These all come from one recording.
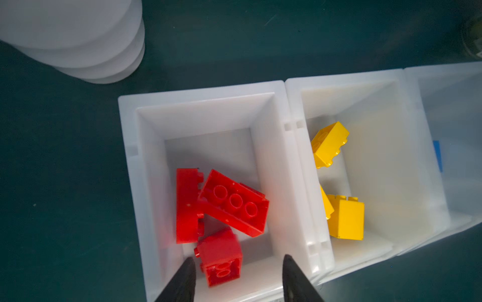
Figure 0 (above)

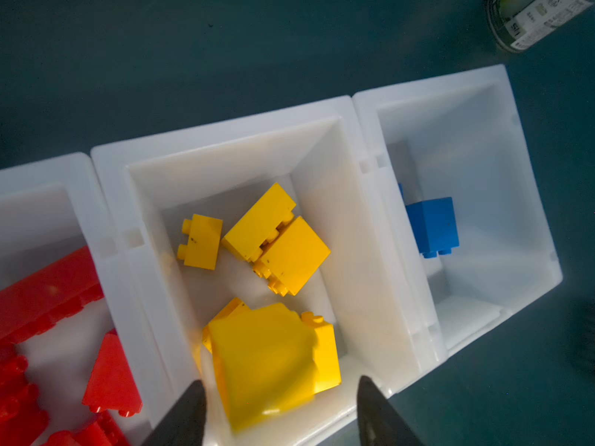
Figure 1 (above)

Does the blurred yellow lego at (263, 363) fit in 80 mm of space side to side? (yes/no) Yes
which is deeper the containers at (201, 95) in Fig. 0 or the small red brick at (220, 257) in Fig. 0 The small red brick
